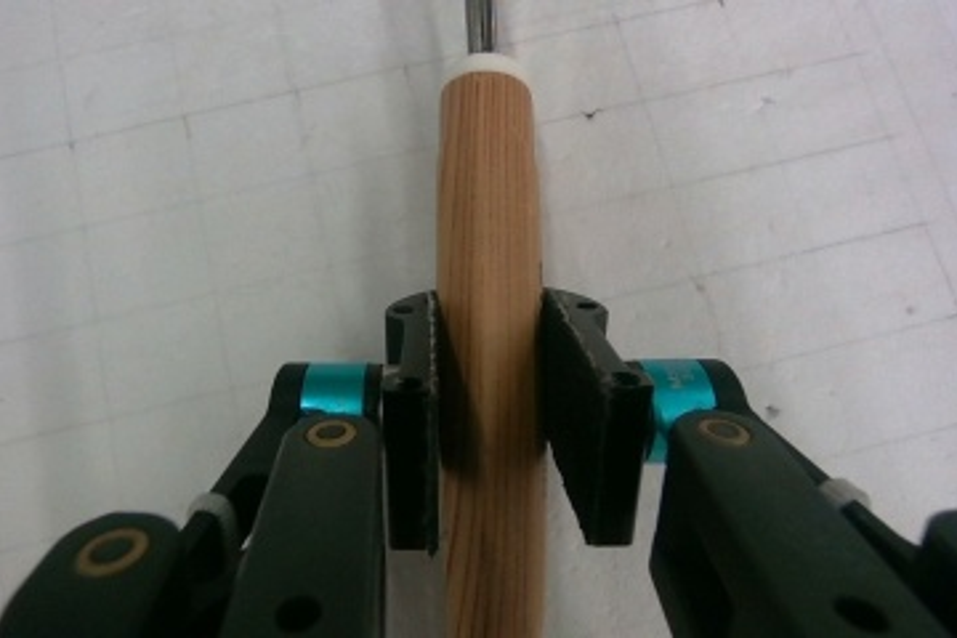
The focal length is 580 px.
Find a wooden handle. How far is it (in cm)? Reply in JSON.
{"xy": [487, 166], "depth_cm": 9.3}
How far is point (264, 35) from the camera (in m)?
0.121
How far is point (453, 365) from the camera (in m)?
0.088
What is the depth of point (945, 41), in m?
0.120
